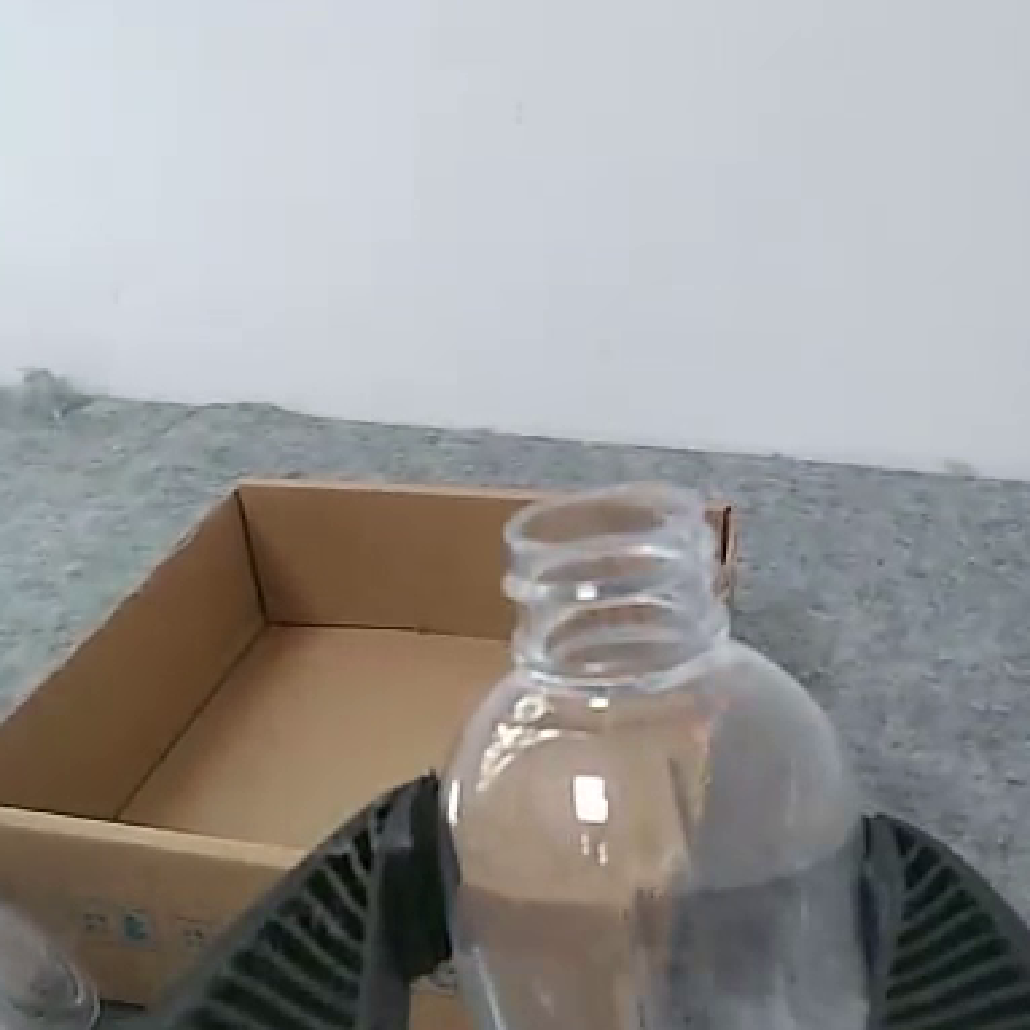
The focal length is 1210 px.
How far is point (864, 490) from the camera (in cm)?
42.0
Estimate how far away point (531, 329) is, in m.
0.47
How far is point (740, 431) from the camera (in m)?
0.46
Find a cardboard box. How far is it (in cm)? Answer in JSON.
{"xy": [297, 665], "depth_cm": 35.7}
